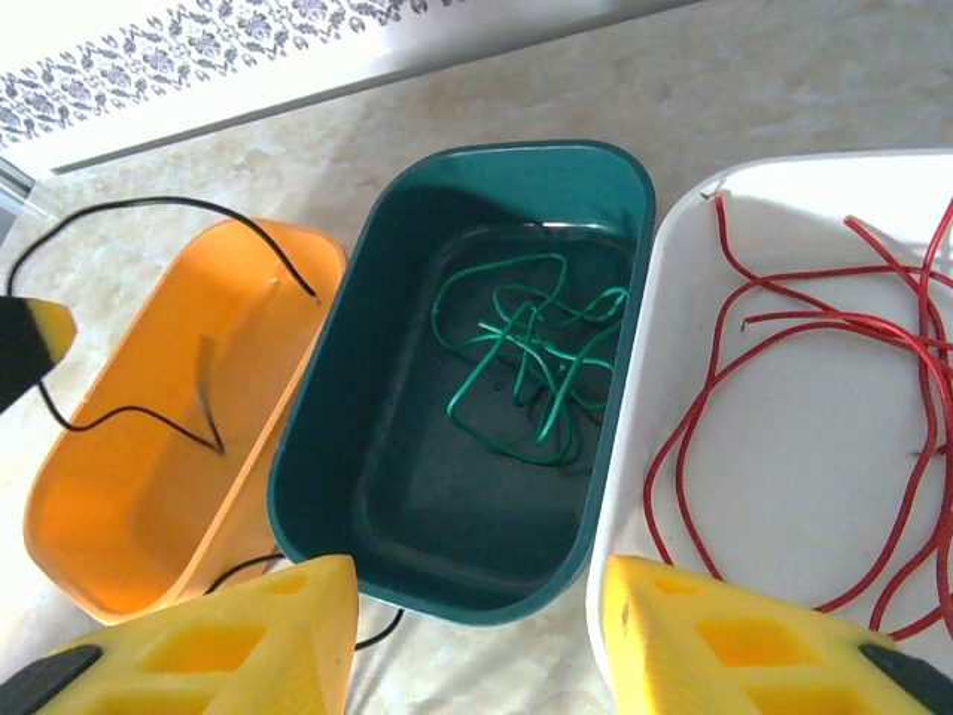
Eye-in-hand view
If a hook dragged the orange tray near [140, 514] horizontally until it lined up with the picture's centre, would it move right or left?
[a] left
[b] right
b
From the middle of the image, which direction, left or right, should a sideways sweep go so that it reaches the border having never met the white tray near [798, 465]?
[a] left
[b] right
a
